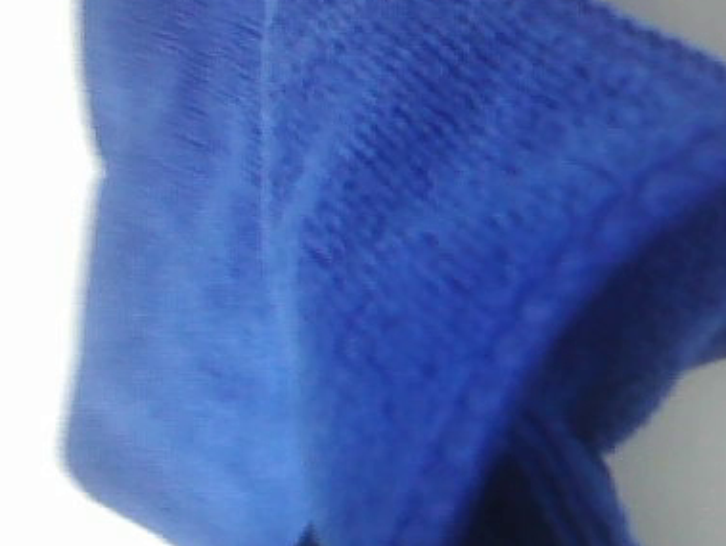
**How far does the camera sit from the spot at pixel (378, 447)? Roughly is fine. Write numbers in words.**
three inches

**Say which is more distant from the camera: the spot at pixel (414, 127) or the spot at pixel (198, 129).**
the spot at pixel (198, 129)

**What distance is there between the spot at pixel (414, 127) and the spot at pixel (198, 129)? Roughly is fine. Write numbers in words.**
four inches

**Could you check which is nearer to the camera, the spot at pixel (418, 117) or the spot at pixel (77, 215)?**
the spot at pixel (418, 117)

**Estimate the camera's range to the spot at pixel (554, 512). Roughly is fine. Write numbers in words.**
three inches

